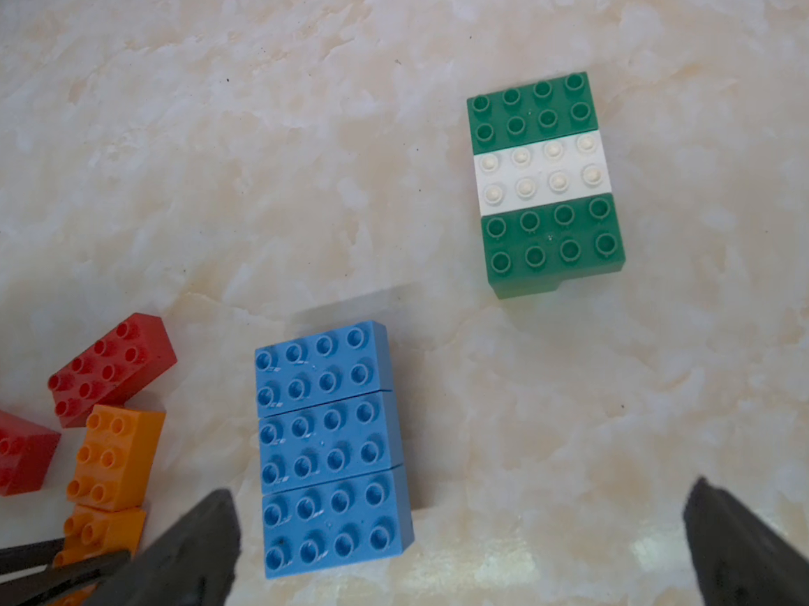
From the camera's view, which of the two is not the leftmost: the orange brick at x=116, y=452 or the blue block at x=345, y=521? the blue block
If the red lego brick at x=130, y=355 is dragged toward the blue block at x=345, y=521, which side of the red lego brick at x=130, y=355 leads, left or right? right
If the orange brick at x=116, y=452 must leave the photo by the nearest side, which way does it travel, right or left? left
